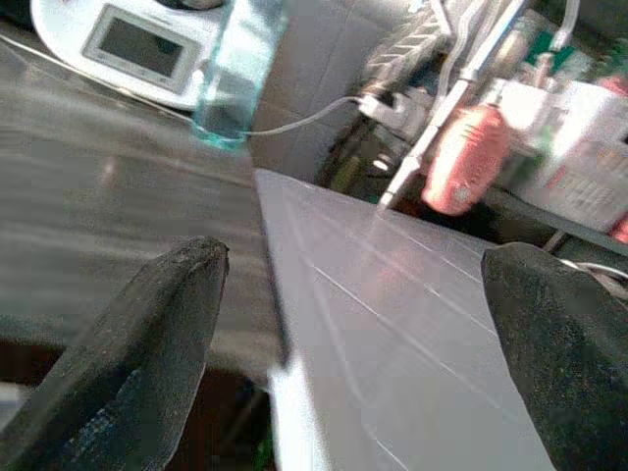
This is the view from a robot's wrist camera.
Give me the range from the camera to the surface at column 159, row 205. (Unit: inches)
12.4 in
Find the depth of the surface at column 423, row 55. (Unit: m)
0.655 m
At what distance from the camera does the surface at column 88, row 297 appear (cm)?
20.6 cm
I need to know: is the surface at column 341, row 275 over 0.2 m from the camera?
yes
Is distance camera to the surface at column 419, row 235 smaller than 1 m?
yes
